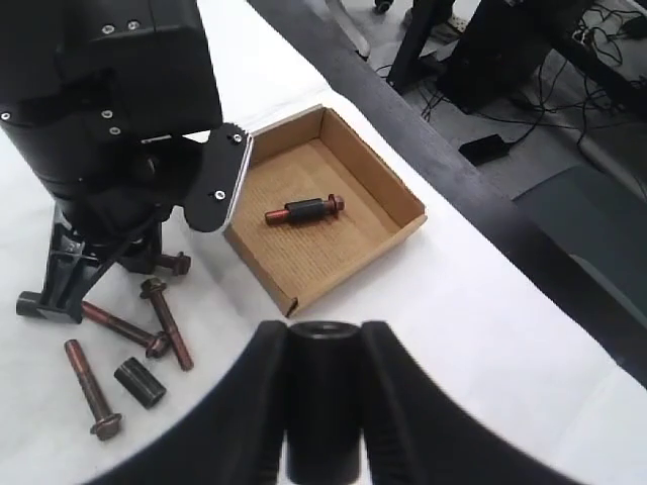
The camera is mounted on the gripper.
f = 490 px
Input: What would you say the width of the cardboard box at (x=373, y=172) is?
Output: Just about 16.2 centimetres.
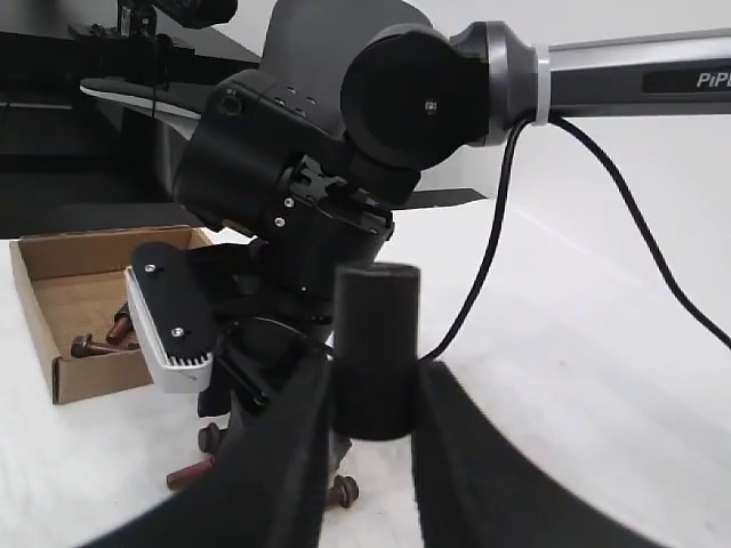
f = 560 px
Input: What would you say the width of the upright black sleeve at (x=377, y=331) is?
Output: Just about 1.7 centimetres.
